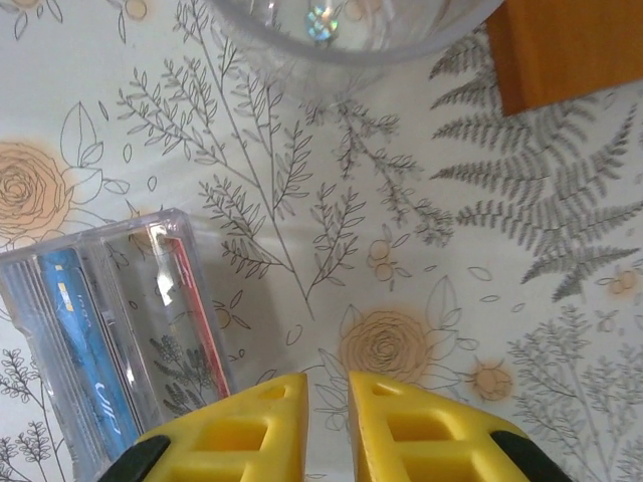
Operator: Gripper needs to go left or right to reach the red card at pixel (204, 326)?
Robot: left
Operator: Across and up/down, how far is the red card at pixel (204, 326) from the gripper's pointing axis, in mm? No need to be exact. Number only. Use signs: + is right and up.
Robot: [-54, -37]
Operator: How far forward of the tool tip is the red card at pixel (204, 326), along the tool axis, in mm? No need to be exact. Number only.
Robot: 72
